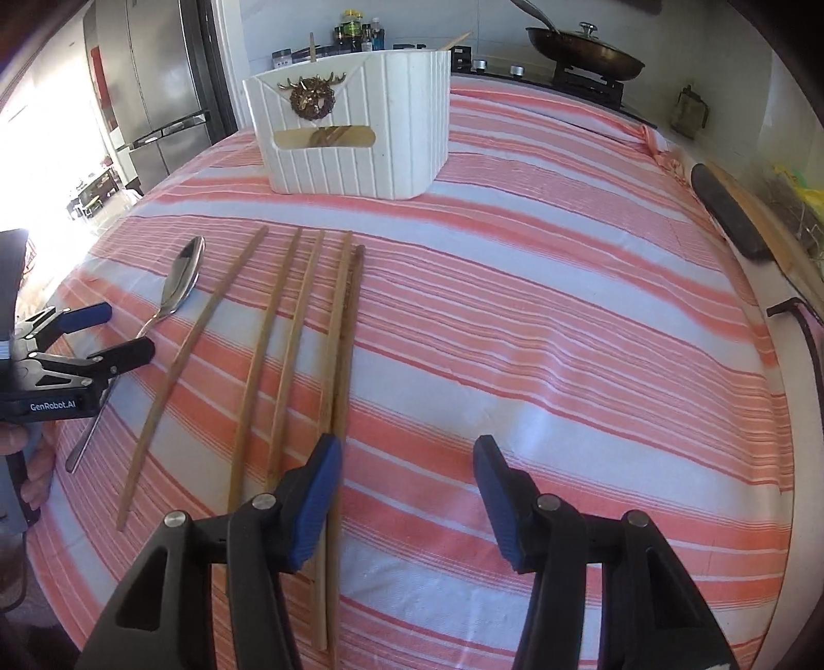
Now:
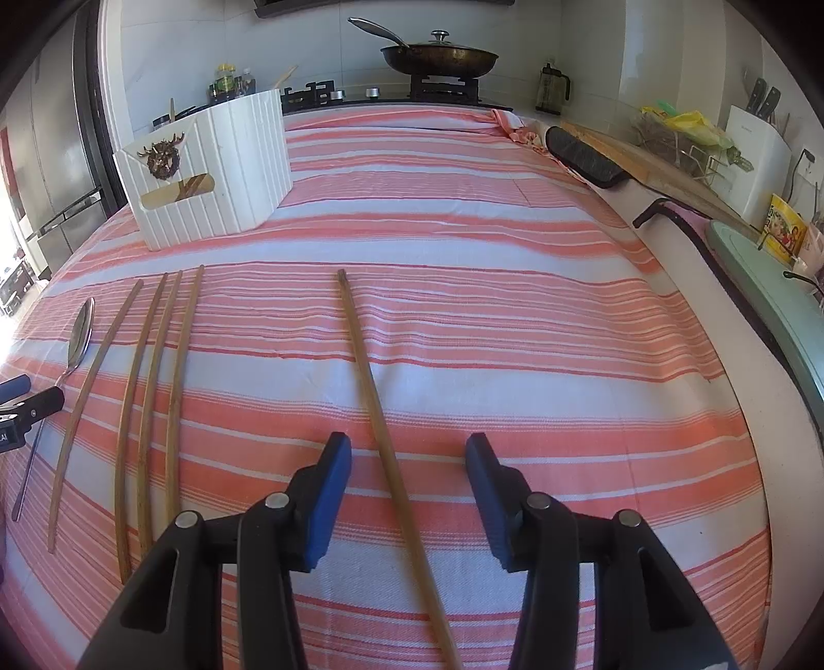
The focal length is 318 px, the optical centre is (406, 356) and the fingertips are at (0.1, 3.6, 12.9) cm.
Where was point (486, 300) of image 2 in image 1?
[649, 365]
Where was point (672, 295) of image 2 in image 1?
[779, 396]
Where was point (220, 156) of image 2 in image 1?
[388, 111]
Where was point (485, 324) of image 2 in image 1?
[646, 393]
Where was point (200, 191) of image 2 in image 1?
[351, 143]
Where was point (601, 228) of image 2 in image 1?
[740, 305]
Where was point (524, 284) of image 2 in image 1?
[679, 356]
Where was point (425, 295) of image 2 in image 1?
[600, 344]
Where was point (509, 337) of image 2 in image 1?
[662, 413]
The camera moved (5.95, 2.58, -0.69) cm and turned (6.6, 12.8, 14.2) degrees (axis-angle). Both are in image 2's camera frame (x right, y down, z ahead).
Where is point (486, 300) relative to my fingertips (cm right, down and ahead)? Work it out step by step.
Same point in image 1: (649, 365)
Lens distortion: too large to triangulate
Depth by eye: about 17.9 cm
Right of the camera: about 4.7 cm
Down from the camera: about -3.2 cm
From the fingertips = (right, down, depth) - fingertips = (4.7, -3.2, 17.9) - (0.1, 3.6, 12.9) = (4.6, -6.8, 5.0) cm
Between the fingers? no
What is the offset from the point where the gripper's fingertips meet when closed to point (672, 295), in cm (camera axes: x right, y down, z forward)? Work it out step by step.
Same point in image 1: (779, 396)
Lens distortion: too large to triangulate
Depth by eye: about 17.6 cm
Right of the camera: about 20.4 cm
Down from the camera: about -4.7 cm
From the fingertips = (right, down, depth) - fingertips = (20.4, -4.7, 17.6) - (0.1, 3.6, 12.9) = (20.3, -8.3, 4.7) cm
Between the fingers? no
